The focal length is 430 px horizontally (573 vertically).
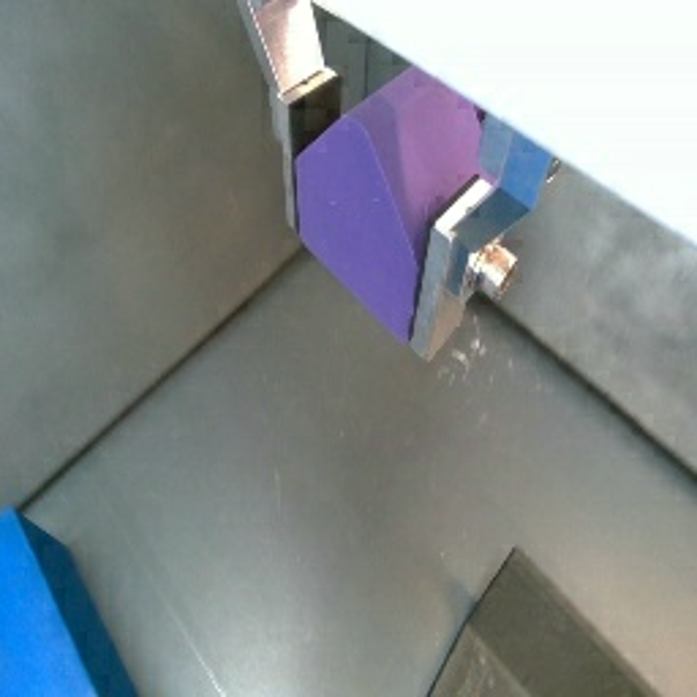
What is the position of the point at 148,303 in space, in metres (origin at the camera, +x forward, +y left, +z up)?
(0.263, 0.119, 0.022)

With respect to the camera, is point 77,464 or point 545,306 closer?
point 77,464

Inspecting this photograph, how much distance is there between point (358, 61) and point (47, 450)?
0.978 ft

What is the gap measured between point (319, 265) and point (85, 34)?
177mm

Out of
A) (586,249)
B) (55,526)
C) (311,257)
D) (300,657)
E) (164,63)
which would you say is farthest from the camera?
(311,257)

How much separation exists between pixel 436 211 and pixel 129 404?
21.6 centimetres

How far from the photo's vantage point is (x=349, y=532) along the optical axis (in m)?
0.242

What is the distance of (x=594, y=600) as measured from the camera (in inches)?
9.11

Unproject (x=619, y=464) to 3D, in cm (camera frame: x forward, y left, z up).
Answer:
(26.7, -17.6, -5.4)

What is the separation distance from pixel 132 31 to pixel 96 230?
0.296 feet

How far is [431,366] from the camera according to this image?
292 mm

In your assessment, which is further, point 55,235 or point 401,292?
point 55,235

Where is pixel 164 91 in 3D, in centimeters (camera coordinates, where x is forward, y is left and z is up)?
(25.9, 10.8, 12.0)

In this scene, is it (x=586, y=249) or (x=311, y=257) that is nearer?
(x=586, y=249)

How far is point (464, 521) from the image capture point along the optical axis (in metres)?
0.247

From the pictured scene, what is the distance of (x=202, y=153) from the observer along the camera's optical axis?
0.275 m

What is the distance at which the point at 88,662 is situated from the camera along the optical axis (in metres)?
0.172

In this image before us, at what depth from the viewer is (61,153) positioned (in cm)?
23.2

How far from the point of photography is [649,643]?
0.223 meters

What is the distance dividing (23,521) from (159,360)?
99 mm

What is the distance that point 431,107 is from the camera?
0.437 feet

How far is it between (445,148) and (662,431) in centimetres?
22.8

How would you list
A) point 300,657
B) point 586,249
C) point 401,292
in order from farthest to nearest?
point 586,249, point 300,657, point 401,292
